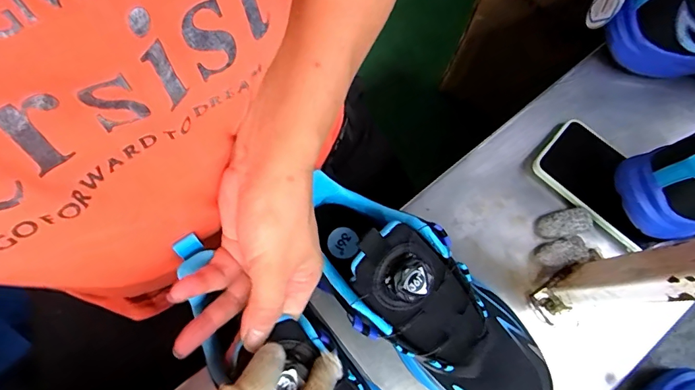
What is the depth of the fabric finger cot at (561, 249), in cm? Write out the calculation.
Edge pixels: (534, 259), (587, 246)
Physical size ~ 5.0 cm
Size in the image = sqrt((587 - 534)**2 + (259 - 246)**2) = 55 px
Focal length ~ 430 px
Depth = focal length * physical size / size in the image = 430 * 5.0 / 55 = 39.1 cm
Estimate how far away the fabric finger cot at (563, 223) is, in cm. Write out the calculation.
Edge pixels: (533, 229), (592, 217)
Physical size ~ 5.7 cm
Size in the image = sqrt((592 - 533)**2 + (229 - 217)**2) = 60 px
Depth = focal length * physical size / size in the image = 430 * 5.7 / 60 = 40.9 cm
